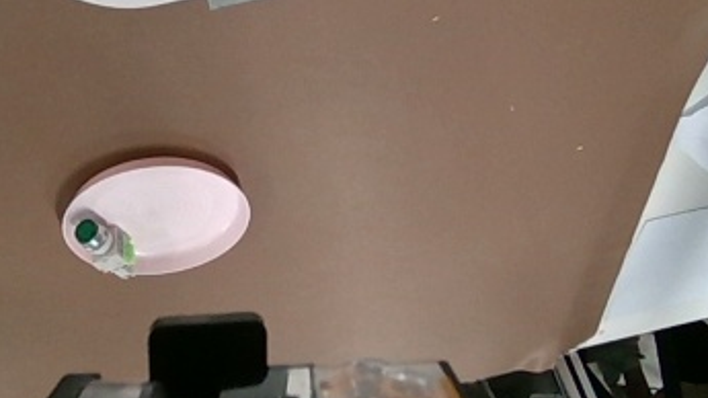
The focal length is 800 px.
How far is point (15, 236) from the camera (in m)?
0.79
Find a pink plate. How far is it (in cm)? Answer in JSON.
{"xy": [185, 214], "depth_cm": 80.5}
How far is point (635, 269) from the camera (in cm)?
117.0
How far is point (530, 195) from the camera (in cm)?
94.1
